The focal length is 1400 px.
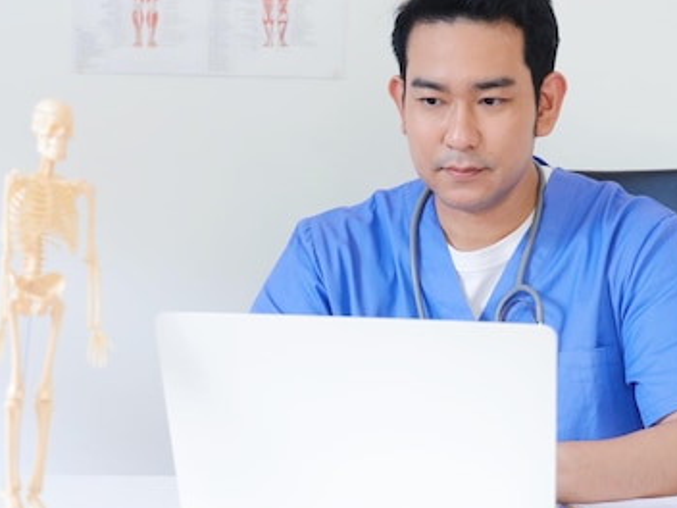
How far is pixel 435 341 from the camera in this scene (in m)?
1.13

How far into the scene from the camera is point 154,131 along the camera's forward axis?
244 cm

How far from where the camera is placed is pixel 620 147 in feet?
8.23

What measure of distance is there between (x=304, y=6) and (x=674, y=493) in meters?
1.24

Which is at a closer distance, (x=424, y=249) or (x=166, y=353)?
(x=166, y=353)

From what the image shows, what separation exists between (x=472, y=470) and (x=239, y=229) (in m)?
1.36

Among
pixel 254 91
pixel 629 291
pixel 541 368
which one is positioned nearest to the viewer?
pixel 541 368

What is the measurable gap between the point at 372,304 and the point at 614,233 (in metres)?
0.33

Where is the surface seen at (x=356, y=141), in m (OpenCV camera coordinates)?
(0.03, -0.20, 2.47)

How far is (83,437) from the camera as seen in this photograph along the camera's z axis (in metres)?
2.46

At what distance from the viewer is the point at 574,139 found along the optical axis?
8.21ft

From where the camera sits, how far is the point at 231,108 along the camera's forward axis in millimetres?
2445

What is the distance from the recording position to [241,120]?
96.4 inches

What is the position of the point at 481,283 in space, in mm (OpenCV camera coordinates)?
(189, 39, 1847)

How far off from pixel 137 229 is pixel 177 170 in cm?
13

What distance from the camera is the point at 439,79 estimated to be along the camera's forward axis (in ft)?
5.87

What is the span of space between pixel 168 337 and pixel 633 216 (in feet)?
2.82

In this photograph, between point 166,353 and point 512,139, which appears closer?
point 166,353

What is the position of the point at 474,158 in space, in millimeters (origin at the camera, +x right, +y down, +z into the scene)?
(173, -121, 1778)

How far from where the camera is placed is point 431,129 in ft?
5.89

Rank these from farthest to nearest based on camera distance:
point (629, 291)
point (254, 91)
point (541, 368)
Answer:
point (254, 91)
point (629, 291)
point (541, 368)

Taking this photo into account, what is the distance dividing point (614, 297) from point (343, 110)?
31.8 inches

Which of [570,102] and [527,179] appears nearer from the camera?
[527,179]
